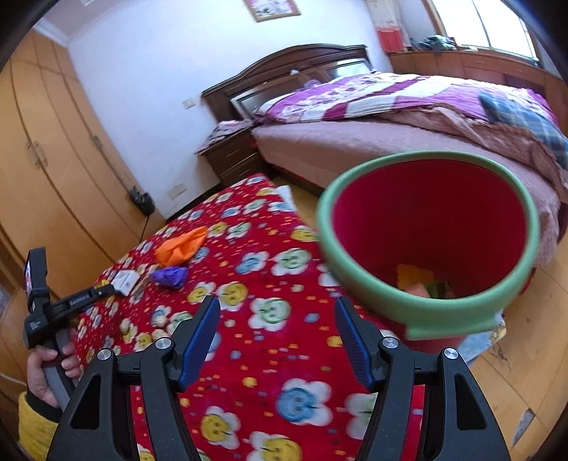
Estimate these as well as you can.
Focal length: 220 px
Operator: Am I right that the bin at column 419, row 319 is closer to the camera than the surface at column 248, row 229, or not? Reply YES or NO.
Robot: YES
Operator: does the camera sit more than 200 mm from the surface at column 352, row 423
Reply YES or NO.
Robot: NO
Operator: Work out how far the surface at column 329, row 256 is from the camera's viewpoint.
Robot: 18.3 cm from the camera.
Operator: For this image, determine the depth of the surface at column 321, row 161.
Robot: 96.9 cm.
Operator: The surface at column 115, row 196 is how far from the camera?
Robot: 110.3 cm.
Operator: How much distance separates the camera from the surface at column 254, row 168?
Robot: 173.4 cm.
